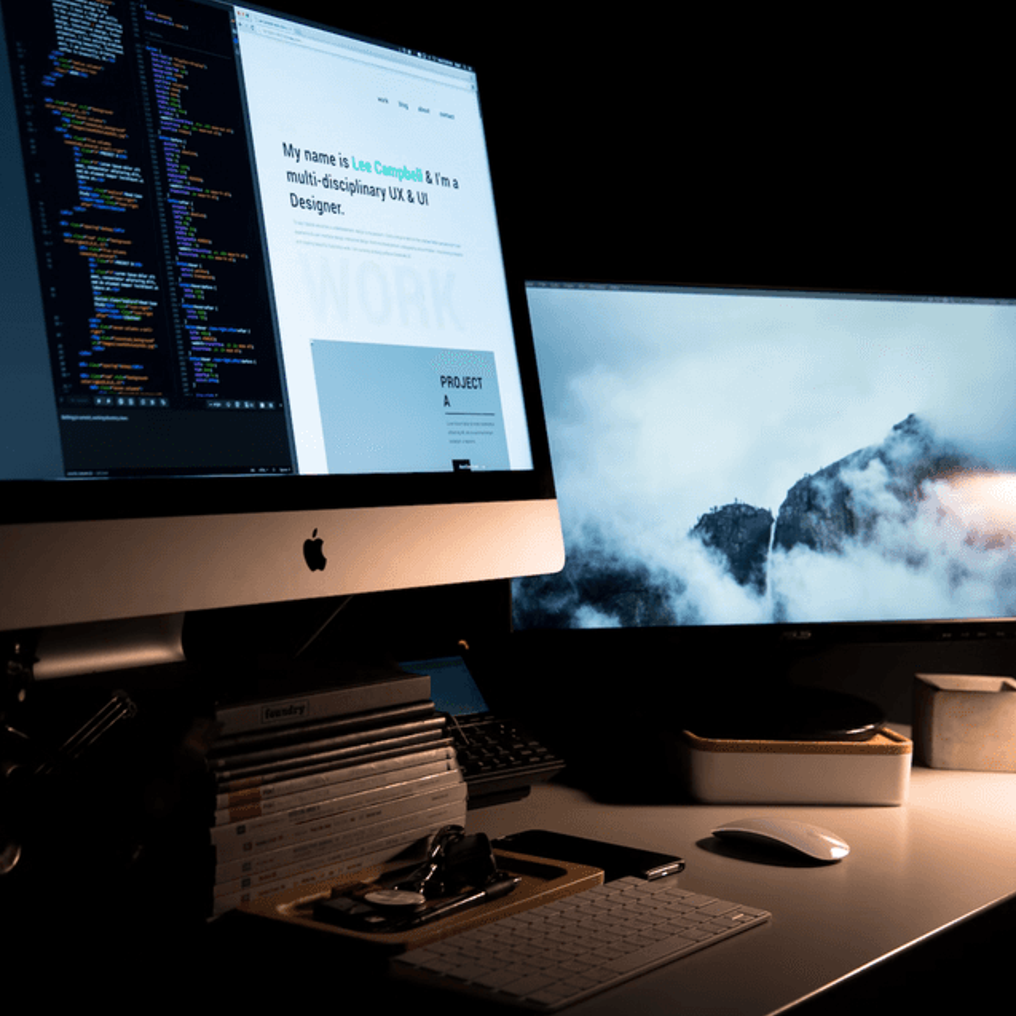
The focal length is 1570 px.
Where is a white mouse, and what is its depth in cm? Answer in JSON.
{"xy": [787, 838], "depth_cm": 120.7}
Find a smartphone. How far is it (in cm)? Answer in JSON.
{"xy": [590, 854], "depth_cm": 117.2}
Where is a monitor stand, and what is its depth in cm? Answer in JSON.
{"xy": [109, 646], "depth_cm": 110.1}
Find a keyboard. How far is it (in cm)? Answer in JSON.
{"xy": [576, 943], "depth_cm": 97.4}
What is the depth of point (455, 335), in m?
1.321
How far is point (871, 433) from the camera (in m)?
1.629
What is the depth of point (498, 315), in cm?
137.1
